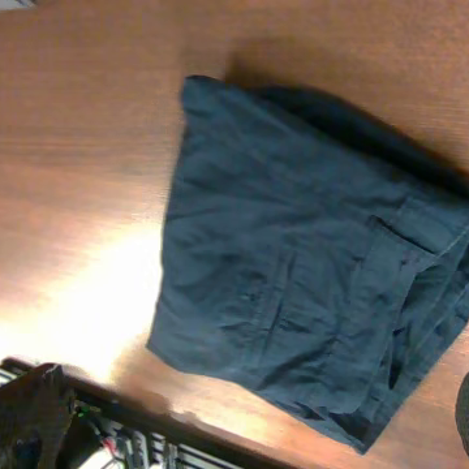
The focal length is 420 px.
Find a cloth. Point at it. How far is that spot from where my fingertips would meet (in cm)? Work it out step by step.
Where the fingertips would meet: at (262, 388), depth ≈ 9.5 cm
Cloth: at (340, 249), depth ≈ 32.1 cm
Forward = object depth - fingertip depth = 32.1 - 9.5 = 22.6 cm
Right of the fingertips ≈ 5.9 cm
Down from the fingertips ≈ -2.3 cm
Straight-line distance = √(forward² + right² + down²) = √(22.6² + 5.9² + (-2.3)²) = 23.5 cm
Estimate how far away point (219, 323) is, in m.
0.387
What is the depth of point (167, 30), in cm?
36.1
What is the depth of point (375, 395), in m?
0.365
